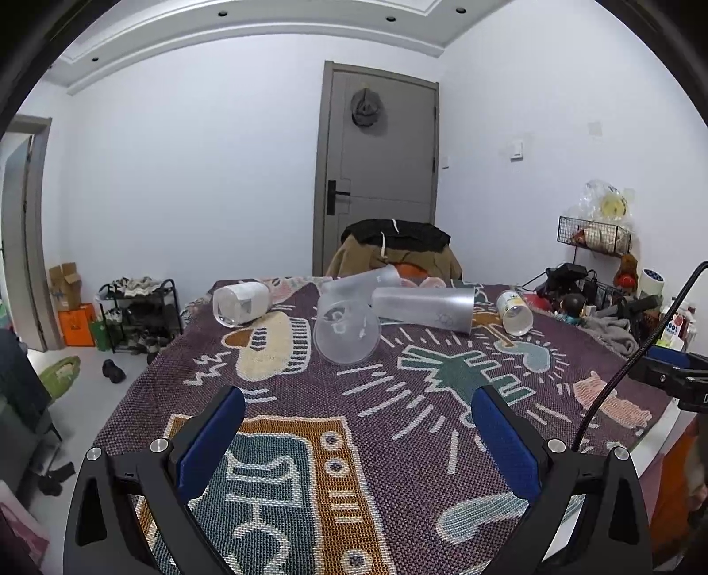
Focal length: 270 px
Tell me which of point <537, 126> and point <297, 122> sits nearer to the lens. Tell me briefly. -> Point <537, 126>, it seems.
Answer this for the image: point <197, 387> closer to the camera than point <292, 86>? Reply YES or NO. -> YES.
Can you tell how far point <533, 445> is from the camera? Tell me briefly. -> Maybe 6.4 cm.
Camera distance of point <390, 340>? Tell me briefly. -> Estimated at 43.3 cm.
